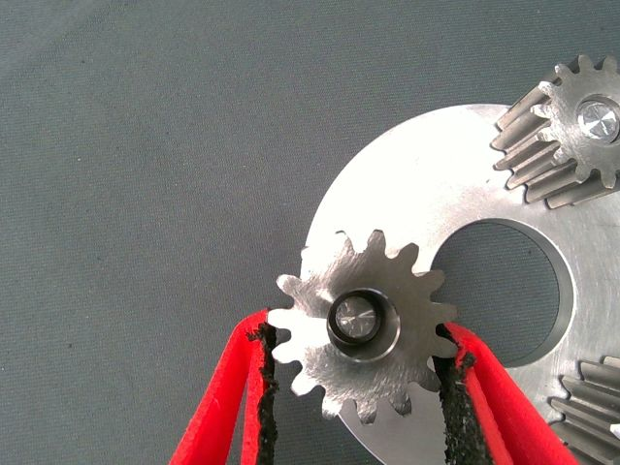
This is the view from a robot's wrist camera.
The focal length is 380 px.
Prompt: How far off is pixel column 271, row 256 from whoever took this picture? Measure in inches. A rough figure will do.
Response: 5

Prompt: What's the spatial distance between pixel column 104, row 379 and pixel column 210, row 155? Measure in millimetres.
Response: 89

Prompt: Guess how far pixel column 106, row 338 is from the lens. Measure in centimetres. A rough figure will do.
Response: 13

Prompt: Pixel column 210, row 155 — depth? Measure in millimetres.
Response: 146

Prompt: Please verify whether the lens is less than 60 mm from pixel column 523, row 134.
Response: nope

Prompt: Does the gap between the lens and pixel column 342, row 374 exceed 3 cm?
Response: yep

